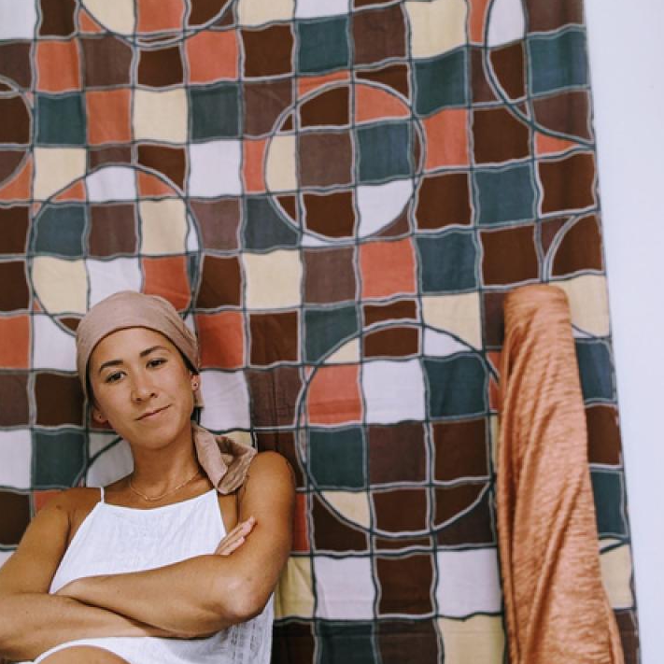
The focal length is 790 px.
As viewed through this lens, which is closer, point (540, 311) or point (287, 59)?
point (540, 311)

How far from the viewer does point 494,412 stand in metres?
1.66

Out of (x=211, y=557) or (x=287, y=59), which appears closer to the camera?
(x=211, y=557)

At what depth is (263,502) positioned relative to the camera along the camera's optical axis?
1466 millimetres

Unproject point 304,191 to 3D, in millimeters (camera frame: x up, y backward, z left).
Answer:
(322, -1805, 62)

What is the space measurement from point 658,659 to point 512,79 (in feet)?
4.05

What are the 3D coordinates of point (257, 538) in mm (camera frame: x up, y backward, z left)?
(-366, -1393, 132)

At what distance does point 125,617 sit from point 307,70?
1.24 meters

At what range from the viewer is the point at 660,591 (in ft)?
5.14

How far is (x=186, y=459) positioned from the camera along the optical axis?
1644 millimetres

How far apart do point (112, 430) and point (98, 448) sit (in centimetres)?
5

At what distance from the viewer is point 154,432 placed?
5.10 ft

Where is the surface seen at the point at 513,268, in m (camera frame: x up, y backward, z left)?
(0.14, -1.68, -0.39)

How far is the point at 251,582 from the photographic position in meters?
1.33

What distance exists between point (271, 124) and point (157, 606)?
1087mm

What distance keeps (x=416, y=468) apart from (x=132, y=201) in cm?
91

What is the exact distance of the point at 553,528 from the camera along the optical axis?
1402 mm

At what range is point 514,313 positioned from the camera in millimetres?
1545

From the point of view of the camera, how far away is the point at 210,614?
131 cm

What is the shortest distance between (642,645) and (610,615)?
248mm
